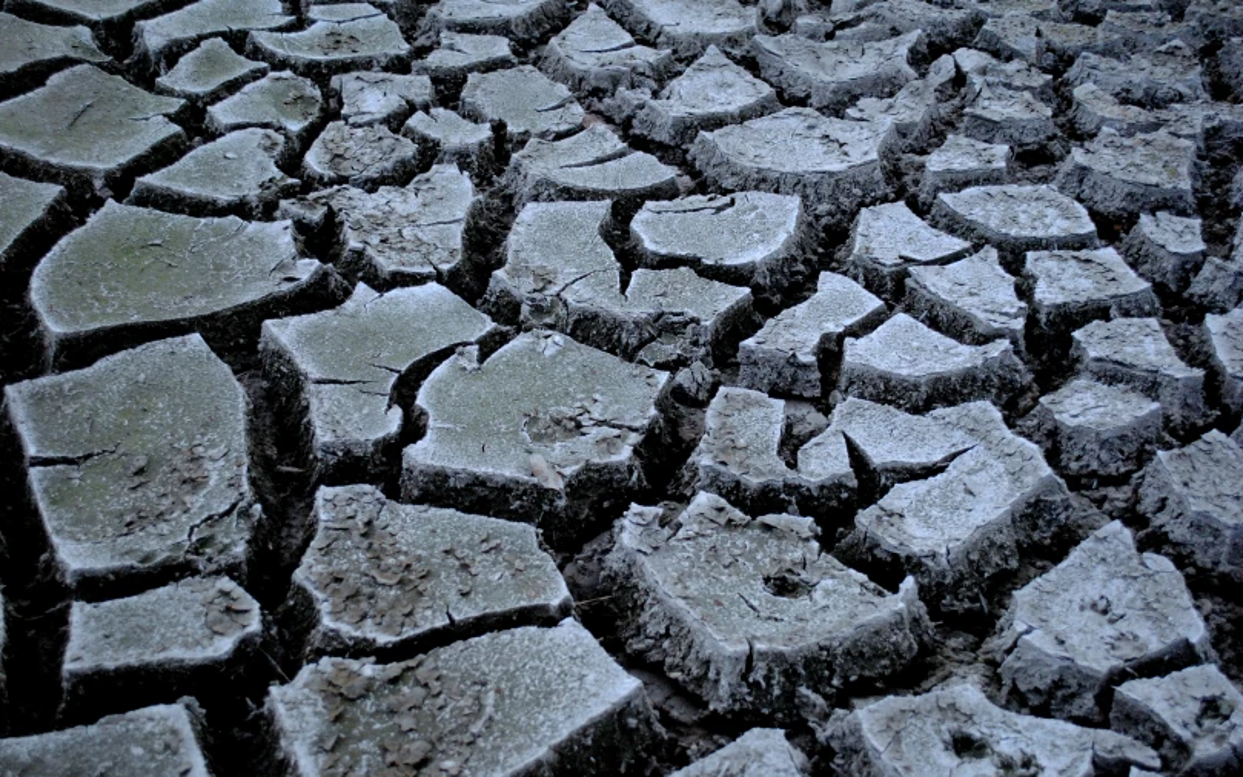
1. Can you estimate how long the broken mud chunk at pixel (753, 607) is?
21.0 centimeters
